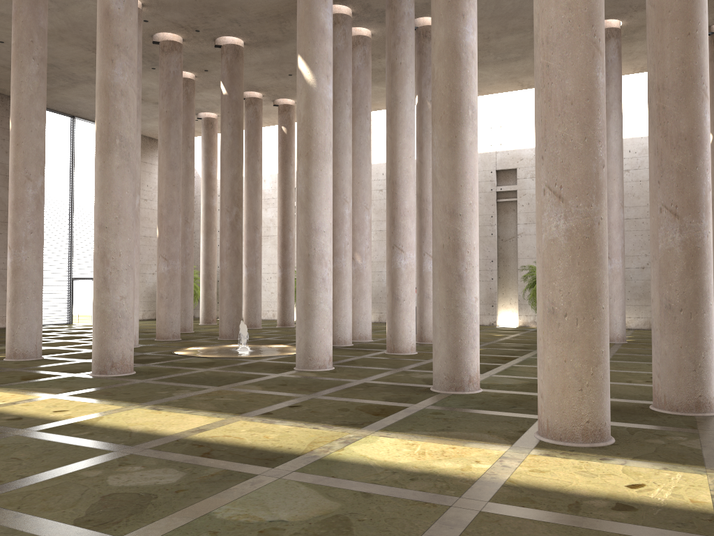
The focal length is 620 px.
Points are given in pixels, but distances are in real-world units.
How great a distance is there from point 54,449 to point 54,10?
1744 cm

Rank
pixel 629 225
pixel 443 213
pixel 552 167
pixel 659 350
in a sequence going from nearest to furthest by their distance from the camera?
pixel 552 167 → pixel 659 350 → pixel 443 213 → pixel 629 225

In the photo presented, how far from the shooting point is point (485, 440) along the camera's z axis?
7.05 metres

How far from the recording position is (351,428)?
303 inches

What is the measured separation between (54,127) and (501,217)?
73.0 feet

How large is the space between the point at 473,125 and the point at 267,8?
11.5 meters

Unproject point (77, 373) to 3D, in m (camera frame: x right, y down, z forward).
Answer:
(-5.75, 2.17, 12.69)

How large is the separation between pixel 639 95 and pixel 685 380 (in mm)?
21487

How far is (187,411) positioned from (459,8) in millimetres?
7828

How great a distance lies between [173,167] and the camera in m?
21.2

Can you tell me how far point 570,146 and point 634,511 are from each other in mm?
3896

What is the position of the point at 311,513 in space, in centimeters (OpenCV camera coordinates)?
(-35, 189, 477)

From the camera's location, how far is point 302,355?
43.3 feet

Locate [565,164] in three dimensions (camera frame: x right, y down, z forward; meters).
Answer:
(2.35, -1.17, 6.96)

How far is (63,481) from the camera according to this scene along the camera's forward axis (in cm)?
555

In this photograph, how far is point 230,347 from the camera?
18.5m

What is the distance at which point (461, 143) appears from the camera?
34.1 ft

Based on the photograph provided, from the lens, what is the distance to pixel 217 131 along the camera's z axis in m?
34.4

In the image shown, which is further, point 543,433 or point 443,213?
point 443,213

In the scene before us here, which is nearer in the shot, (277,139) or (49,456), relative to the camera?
(49,456)

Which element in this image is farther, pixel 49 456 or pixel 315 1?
pixel 315 1

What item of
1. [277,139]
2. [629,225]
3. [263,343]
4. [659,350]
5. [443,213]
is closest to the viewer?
[659,350]

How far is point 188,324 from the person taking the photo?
81.3 ft
